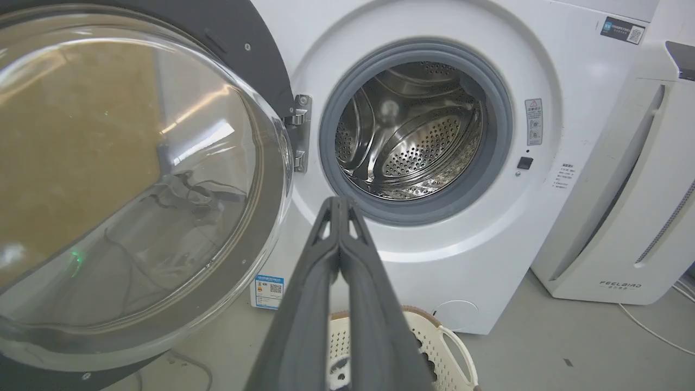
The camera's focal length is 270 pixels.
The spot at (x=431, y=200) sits 54.7 centimetres from the camera.
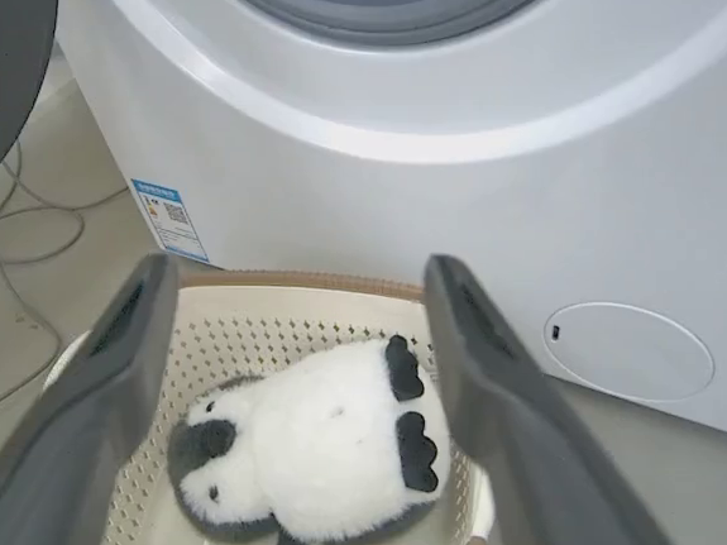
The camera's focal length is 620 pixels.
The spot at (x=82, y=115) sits 105.2 centimetres from the camera.
